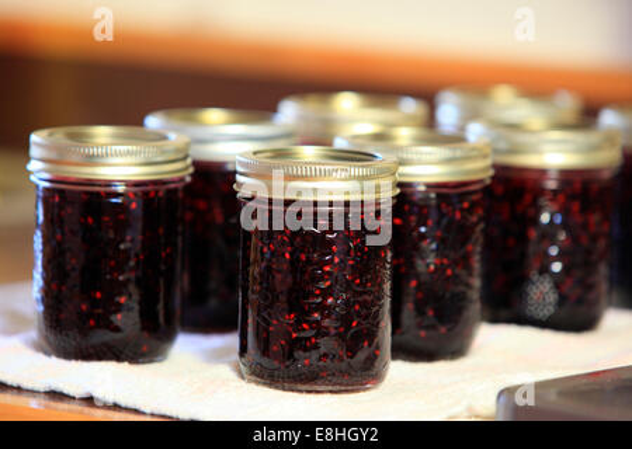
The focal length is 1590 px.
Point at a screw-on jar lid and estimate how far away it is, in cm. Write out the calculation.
Location: (108, 153)
Endpoints: (30, 152), (187, 155)
Apparent span = √((187 − 30)² + (155 − 152)²) = 157 px
Physical span ≈ 7.1 cm
Distance = focal length × physical span / apparent span = 1590 × 7.1 / 157 = 71.9 cm
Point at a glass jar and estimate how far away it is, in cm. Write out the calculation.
Location: (315, 268)
Endpoints: (315, 148), (315, 389)
Apparent span = 389 − 148 = 241 px
Physical span ≈ 10.5 cm
Distance = focal length × physical span / apparent span = 1590 × 10.5 / 241 = 69.3 cm
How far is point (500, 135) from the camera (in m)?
0.817
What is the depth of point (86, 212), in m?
0.719
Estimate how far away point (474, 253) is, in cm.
76.3
